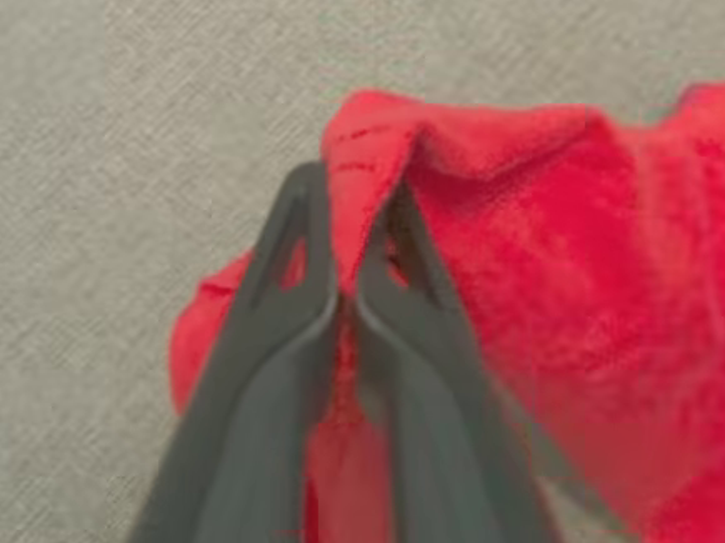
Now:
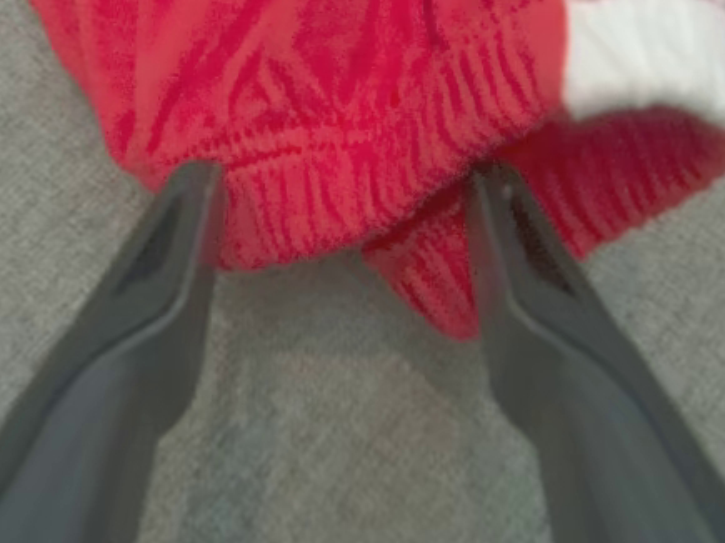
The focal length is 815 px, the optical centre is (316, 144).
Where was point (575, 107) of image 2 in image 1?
out of view
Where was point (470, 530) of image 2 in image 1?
out of view
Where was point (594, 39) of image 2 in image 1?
out of view
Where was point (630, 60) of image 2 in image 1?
out of view
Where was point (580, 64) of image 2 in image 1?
out of view
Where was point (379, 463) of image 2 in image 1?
out of view
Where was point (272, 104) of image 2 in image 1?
out of view
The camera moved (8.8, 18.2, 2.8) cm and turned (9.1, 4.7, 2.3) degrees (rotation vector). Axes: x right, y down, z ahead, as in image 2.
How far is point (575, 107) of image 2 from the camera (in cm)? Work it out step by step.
In image 1: out of view, so can't triangulate
Depth by eye ≈ 9.0 cm
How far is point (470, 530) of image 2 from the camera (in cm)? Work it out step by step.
In image 1: out of view, so can't triangulate
Depth by eye ≈ 12.3 cm
